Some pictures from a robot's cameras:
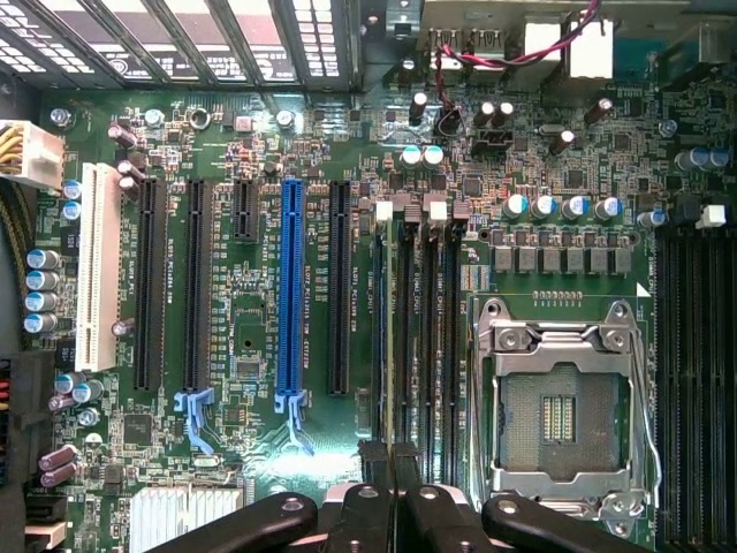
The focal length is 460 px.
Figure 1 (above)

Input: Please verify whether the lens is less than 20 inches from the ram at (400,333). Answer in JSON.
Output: {"answer": true}
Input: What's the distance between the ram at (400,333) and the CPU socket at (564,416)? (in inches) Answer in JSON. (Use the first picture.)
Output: {"answer_in": 3.1}
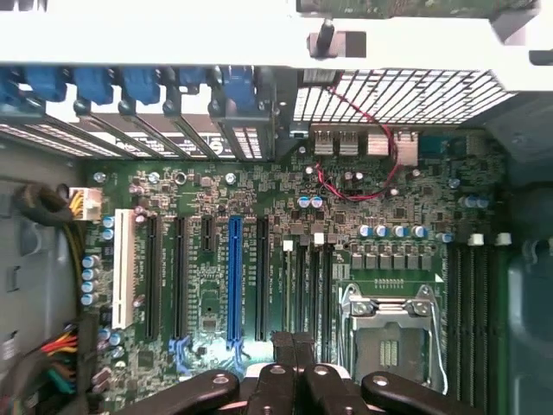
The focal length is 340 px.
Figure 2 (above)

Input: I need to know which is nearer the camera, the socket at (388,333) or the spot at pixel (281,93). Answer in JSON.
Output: {"answer": "spot at pixel (281,93)"}
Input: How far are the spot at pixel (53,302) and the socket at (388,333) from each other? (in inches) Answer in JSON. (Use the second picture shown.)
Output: {"answer_in": 9.5}
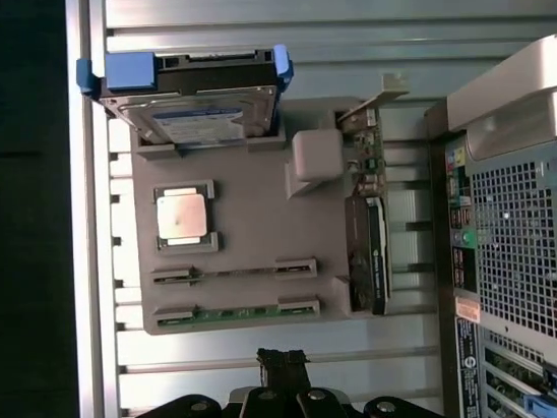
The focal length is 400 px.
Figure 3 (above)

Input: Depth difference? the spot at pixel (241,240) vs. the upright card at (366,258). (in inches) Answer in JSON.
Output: {"answer_in": 2.3}
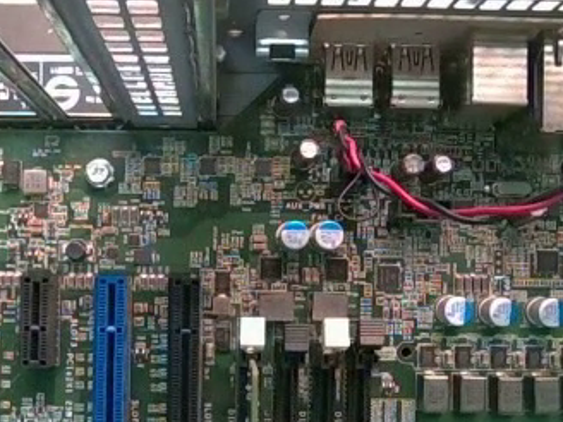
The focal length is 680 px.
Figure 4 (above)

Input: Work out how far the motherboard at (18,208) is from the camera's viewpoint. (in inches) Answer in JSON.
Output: {"answer_in": 7.4}
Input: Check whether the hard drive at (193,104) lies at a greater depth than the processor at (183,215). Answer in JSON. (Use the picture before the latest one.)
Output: {"answer": false}
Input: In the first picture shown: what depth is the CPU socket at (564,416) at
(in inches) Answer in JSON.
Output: {"answer_in": 7.7}
